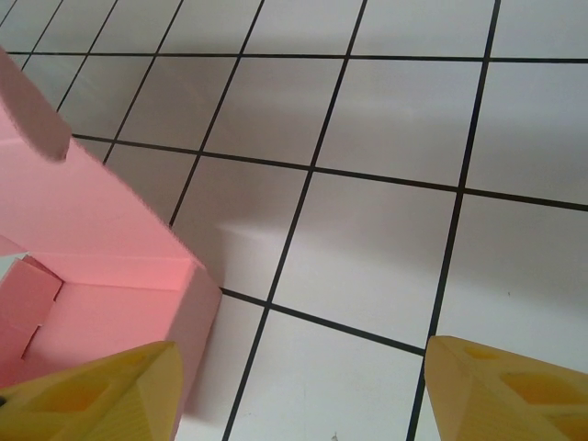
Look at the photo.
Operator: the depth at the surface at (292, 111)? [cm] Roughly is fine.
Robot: Roughly 28 centimeters.
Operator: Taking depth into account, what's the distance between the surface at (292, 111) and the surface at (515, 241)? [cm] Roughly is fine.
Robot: Somewhere around 18 centimeters.
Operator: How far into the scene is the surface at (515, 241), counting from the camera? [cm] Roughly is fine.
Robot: Roughly 20 centimeters from the viewpoint.
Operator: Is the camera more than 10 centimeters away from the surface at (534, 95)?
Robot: yes
